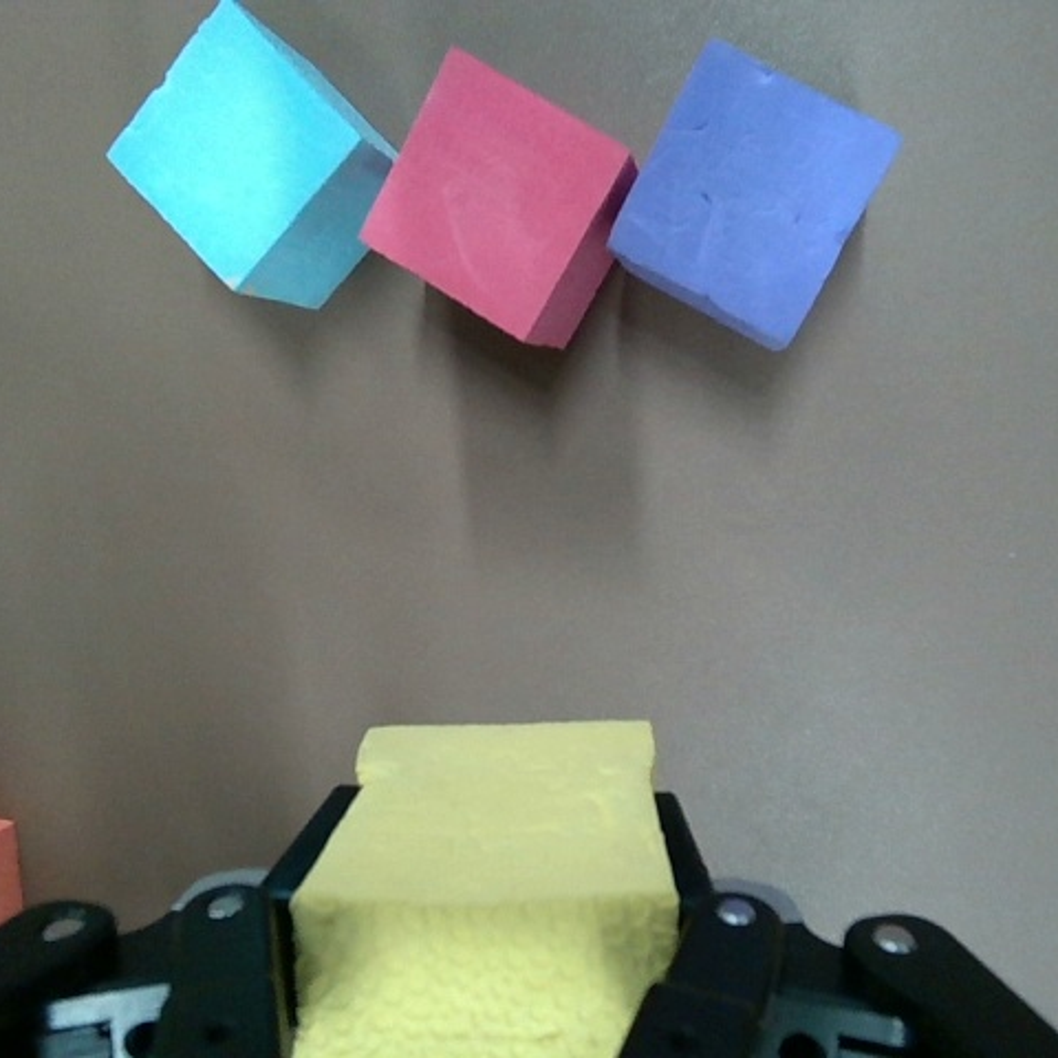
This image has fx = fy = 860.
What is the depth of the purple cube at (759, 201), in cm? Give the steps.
True span: about 5.7 cm
Edges: (656, 147), (843, 245)
Span in the image = sqrt((843 - 656)^2 + (245 - 147)^2) = 211 px
Distance from the camera = focal length * true span / span in the image = 860 * 5.7 / 211 = 23.2 cm
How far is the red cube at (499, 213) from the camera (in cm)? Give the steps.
True span: about 6.0 cm
Edges: (450, 298), (561, 108)
Span in the image = sqrt((561 - 450)^2 + (298 - 108)^2) = 220 px
Distance from the camera = focal length * true span / span in the image = 860 * 6.0 / 220 = 23.5 cm
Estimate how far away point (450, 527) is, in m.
0.322
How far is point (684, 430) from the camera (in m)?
0.300
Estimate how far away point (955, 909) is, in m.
0.312
